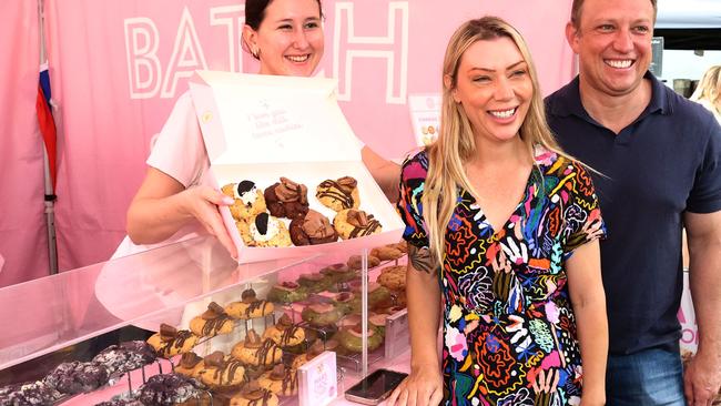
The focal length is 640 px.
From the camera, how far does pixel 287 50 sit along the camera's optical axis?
1.90 meters

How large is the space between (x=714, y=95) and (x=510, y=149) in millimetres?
3262

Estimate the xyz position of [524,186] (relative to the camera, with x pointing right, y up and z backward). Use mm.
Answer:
(403, 40, -1570)

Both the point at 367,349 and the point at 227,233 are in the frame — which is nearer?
the point at 227,233

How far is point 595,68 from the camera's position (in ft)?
6.61

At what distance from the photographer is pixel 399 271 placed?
6.46ft

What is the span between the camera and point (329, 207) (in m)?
1.56

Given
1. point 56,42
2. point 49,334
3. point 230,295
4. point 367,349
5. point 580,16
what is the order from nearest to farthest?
point 49,334
point 230,295
point 367,349
point 580,16
point 56,42

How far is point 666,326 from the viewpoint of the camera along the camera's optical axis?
2062mm

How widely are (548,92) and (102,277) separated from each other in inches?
86.1

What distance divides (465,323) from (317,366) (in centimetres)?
38

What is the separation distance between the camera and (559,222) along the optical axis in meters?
1.53

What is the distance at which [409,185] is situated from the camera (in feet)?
5.44

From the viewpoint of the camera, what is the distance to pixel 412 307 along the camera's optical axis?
1696 millimetres

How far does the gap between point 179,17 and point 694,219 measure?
320 cm

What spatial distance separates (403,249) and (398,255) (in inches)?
1.6

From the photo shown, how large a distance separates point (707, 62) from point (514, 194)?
3.75 m

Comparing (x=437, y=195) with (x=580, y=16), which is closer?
(x=437, y=195)

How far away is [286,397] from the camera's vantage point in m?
1.50

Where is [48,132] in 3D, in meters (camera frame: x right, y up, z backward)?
(-2.24, 0.50, -4.57)

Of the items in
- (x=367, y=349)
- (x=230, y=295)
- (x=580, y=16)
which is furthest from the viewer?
(x=580, y=16)

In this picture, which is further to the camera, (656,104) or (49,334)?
(656,104)

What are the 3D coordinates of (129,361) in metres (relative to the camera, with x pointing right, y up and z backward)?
(-0.47, -0.32, -1.30)
